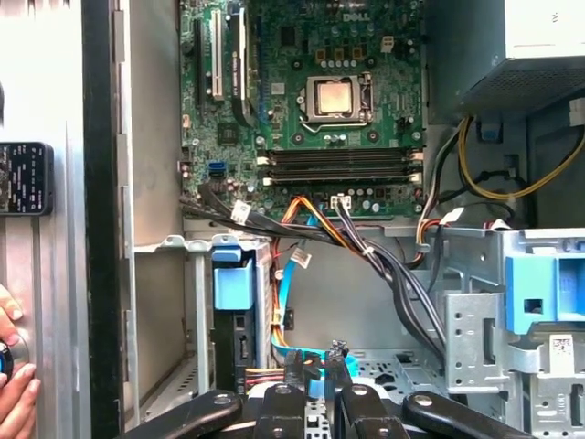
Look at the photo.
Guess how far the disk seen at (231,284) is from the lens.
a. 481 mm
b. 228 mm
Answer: b
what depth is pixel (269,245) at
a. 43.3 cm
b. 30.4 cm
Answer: b
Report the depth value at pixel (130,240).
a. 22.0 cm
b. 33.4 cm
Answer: a
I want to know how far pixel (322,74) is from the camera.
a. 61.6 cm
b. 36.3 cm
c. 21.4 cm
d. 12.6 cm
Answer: b
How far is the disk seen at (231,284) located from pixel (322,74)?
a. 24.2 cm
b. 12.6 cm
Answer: a
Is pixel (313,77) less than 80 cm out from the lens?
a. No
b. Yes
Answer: b
